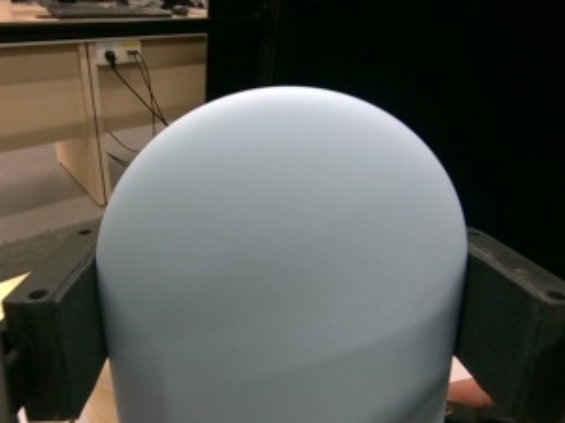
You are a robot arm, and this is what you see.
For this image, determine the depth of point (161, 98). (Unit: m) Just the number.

1.714

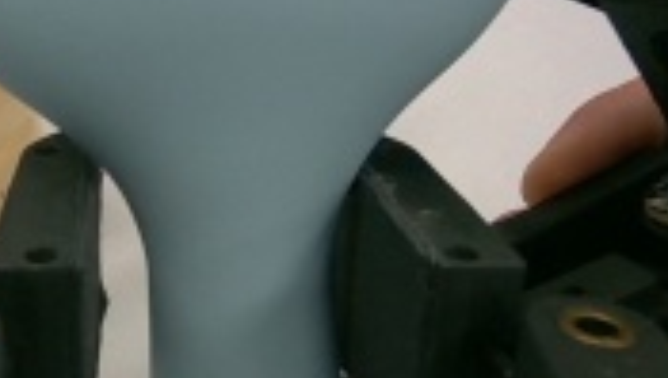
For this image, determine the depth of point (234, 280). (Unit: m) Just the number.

0.090

